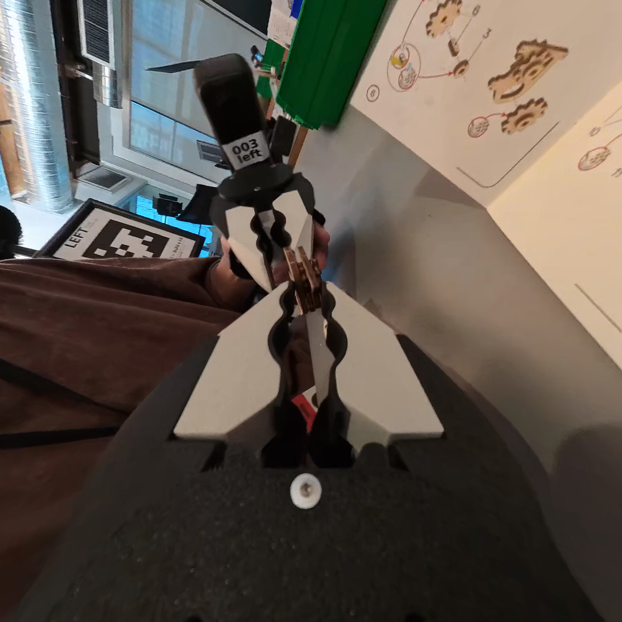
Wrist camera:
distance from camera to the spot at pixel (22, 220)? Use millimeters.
2749 millimeters.
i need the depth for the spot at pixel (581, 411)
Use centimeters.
8 centimeters.
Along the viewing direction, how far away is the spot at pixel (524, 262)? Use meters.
0.11 meters.
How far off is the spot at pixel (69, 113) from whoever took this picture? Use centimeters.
331 centimeters.
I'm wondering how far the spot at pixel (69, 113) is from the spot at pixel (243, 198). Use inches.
194 inches.
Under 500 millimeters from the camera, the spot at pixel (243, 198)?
Yes.
